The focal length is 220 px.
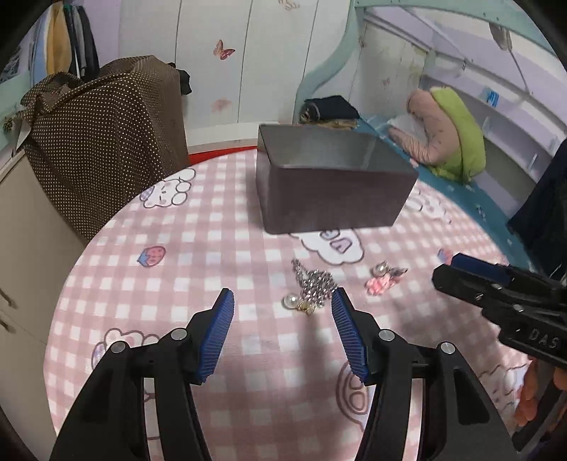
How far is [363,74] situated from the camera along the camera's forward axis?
1222 millimetres

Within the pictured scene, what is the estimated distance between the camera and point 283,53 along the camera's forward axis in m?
1.002

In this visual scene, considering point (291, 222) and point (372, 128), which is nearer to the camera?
point (291, 222)

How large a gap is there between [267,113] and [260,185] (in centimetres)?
134.9

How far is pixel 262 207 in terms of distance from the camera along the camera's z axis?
207 mm

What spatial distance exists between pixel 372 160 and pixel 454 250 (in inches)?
6.11

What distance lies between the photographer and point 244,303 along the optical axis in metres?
0.148

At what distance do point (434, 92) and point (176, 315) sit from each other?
1.680m

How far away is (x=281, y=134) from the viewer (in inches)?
8.59

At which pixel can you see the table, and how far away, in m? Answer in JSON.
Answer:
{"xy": [177, 283], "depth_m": 0.151}

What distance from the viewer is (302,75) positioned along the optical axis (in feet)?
3.789

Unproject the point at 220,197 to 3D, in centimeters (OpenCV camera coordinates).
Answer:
(-6.7, -4.3, 22.5)

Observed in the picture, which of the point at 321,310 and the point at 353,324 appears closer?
the point at 353,324

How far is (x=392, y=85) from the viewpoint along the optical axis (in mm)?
1332

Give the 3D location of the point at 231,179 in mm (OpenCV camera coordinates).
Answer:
(-62, -68, 249)

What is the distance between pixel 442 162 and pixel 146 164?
1496mm

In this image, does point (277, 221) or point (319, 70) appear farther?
point (319, 70)

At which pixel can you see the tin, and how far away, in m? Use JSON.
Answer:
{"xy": [329, 191], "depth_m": 0.171}

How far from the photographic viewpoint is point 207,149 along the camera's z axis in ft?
3.414

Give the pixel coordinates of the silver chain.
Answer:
[314,281]
